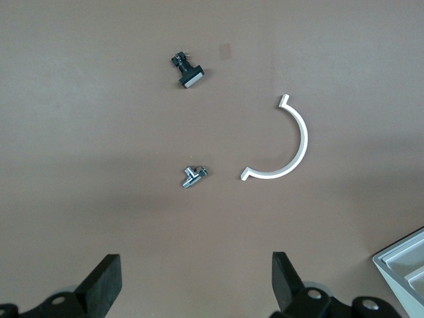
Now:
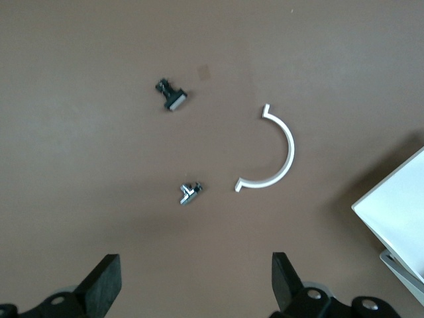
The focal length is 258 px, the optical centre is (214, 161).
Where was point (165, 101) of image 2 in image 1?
[181, 76]
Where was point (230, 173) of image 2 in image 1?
[238, 161]
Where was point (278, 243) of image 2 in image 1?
[277, 236]
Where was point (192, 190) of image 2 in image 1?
[197, 174]
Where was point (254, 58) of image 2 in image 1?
[280, 44]
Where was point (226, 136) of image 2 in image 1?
[239, 122]
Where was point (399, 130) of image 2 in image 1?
[412, 138]
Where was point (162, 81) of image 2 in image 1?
[180, 54]
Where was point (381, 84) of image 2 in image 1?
[403, 89]
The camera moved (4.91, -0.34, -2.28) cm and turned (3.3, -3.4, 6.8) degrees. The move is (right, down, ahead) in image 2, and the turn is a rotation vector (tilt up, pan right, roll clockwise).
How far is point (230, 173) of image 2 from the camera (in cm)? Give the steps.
Match in image 1: (238, 161)
Lens distortion: small
Corrected for the turn = (238, 161) rotated by (-3.3, 3.4, -6.8) degrees = (254, 172)
Shift in x = 254 − 230 = 24 px
Pixels from centre = 254 − 214 = 40 px
Depth = (focal length × move right − pixels from centre × move ahead) ÷ shift = (258 × 4.91 − 40 × (-2.28)) ÷ 24 = (1266.78 − (-91.2)) ÷ 24 = 1357.98 ÷ 24 = 56.6 cm
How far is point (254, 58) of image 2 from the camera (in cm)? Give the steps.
Match in image 1: (280, 44)
Lens distortion: small
Corrected for the turn = (280, 44) rotated by (-3.3, 3.4, -6.8) degrees = (281, 52)
Shift in x = 281 − 254 = 27 px
Pixels from centre = 281 − 214 = 67 px
Depth = (focal length × move right − pixels from centre × move ahead) ÷ shift = (258 × 4.91 − 67 × (-2.28)) ÷ 27 = (1266.78 − (-152.76)) ÷ 27 = 1419.54 ÷ 27 = 52.6 cm
